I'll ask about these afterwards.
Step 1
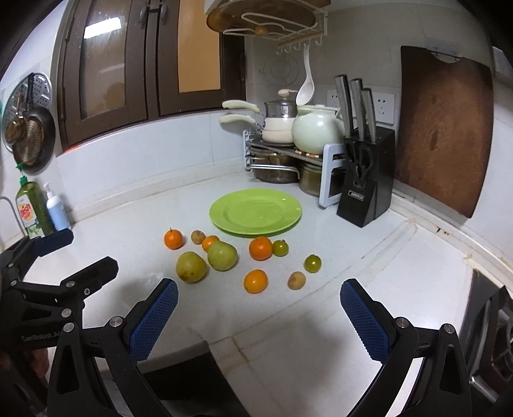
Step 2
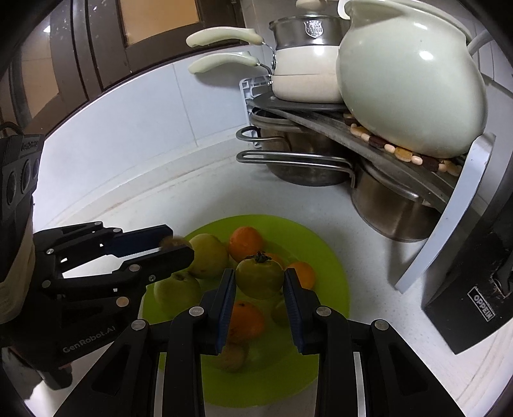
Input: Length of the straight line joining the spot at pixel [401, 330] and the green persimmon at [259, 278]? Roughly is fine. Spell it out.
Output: one hundred sixty-five millimetres
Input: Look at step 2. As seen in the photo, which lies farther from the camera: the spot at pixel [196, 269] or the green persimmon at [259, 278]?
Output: the spot at pixel [196, 269]
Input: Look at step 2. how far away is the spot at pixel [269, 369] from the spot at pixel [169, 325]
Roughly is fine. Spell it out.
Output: one hundred thirteen millimetres
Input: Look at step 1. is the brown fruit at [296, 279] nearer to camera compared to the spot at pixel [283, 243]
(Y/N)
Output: Y
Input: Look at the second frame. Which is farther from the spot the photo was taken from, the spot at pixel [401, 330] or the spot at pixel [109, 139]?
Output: the spot at pixel [109, 139]
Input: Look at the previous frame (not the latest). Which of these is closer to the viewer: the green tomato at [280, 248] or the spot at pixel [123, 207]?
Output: the green tomato at [280, 248]
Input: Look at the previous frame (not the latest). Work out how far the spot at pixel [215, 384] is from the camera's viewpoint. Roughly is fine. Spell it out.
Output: one hundred eighty-one millimetres
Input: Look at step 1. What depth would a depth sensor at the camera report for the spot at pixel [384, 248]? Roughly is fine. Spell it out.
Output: three hundred fifty-three millimetres
